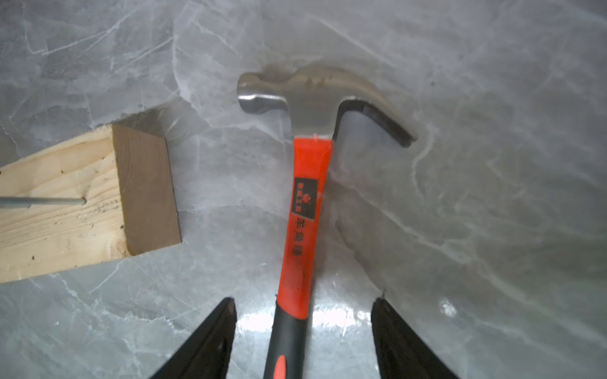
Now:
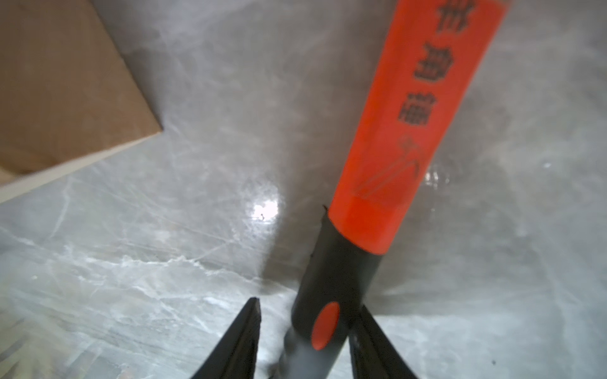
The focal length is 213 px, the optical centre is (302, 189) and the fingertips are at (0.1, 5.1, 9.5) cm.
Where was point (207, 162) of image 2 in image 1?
[196, 260]
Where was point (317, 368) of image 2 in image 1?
out of view
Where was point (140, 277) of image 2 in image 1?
[130, 331]
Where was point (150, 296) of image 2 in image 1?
[130, 349]
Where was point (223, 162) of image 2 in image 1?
[203, 261]
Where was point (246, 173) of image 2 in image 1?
[212, 269]
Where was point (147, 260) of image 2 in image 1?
[141, 317]
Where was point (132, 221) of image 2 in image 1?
[145, 288]
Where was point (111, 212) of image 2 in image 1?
[136, 280]
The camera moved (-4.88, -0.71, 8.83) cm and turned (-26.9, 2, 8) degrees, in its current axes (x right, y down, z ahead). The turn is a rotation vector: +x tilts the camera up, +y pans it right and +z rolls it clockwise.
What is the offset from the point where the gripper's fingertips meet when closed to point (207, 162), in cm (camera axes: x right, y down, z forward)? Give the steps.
Match in image 1: (196, 260)
Lens distortion: small, but non-square pixels can throw off triangulation
Depth by eye ≈ 7.7 cm
Right of the camera = (x − centre x) × depth / focal length = (207 − 302) × 7.7 / 213 = -3.4 cm
Down from the camera = (y − centre y) × depth / focal length = (162 − 189) × 7.7 / 213 = -1.0 cm
Offset = (right, down, depth) − fingertips = (-3.4, -1.0, 7.7) − (0.1, 5.1, 9.5) = (-3.5, -6.1, -1.8) cm
Between the fingers? no
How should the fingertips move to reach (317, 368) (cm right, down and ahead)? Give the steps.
Match in image 1: out of view, so can't triangulate
Depth by eye ≈ 8.4 cm
Right of the camera ≈ 0.6 cm
Down from the camera ≈ 6.7 cm
Offset = (right, down, depth) − fingertips = (0.6, 6.7, 8.4) − (0.1, 5.1, 9.5) = (0.5, 1.6, -1.1) cm
Between the fingers? yes
